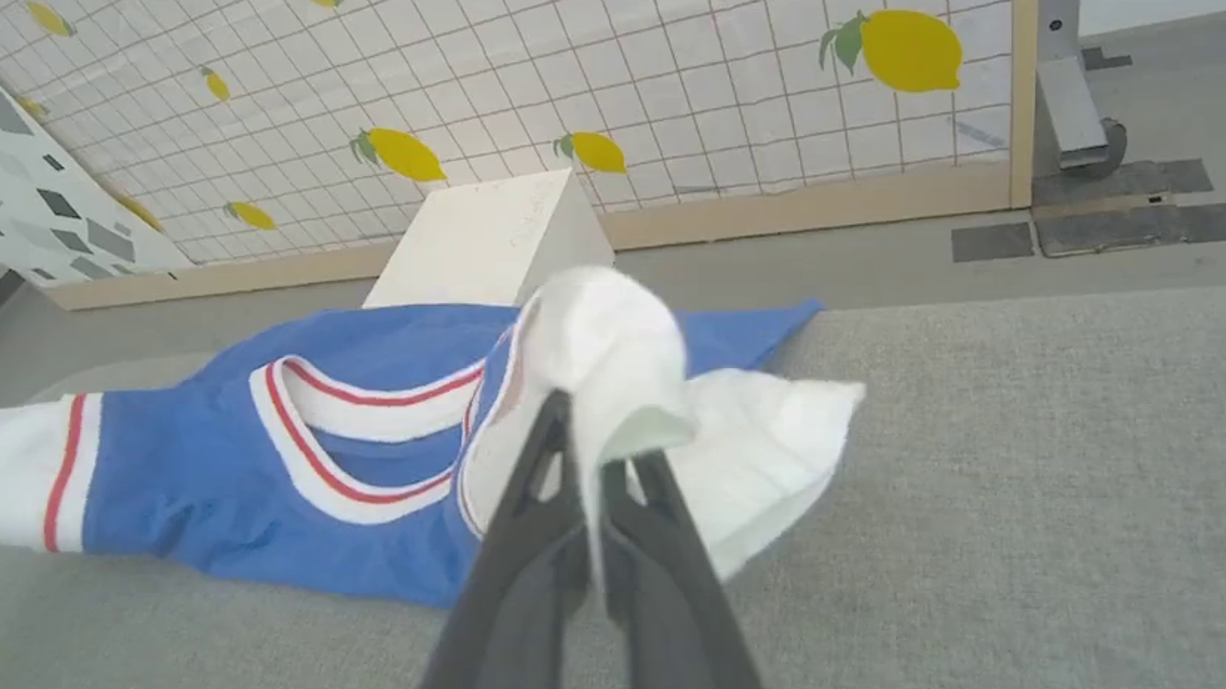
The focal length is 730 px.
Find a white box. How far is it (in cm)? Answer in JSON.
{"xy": [493, 240], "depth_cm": 83.2}
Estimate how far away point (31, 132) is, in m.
1.091
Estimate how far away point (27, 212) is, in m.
1.289
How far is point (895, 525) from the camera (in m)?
0.224
